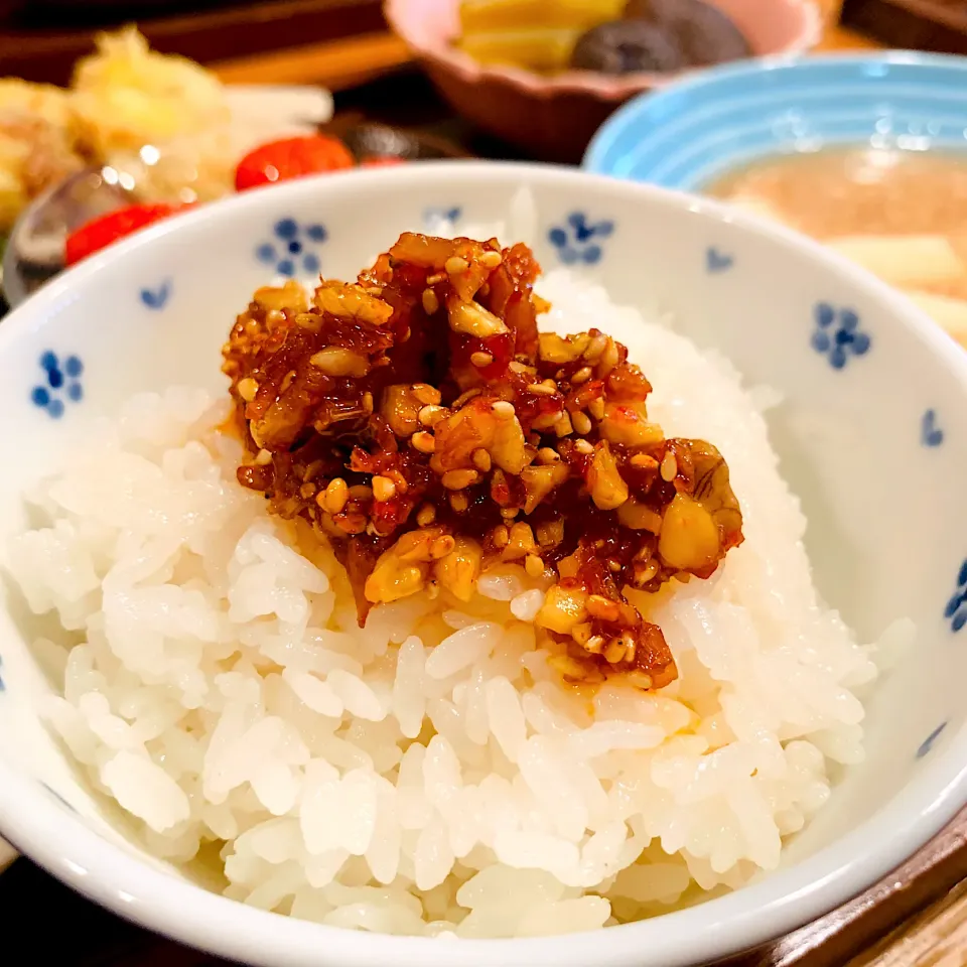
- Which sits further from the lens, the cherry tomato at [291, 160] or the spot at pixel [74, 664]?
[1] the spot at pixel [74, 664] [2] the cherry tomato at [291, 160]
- 2
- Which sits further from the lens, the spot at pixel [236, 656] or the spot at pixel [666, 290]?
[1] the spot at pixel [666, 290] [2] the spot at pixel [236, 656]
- 1
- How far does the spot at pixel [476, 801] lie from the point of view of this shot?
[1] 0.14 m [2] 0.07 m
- 1
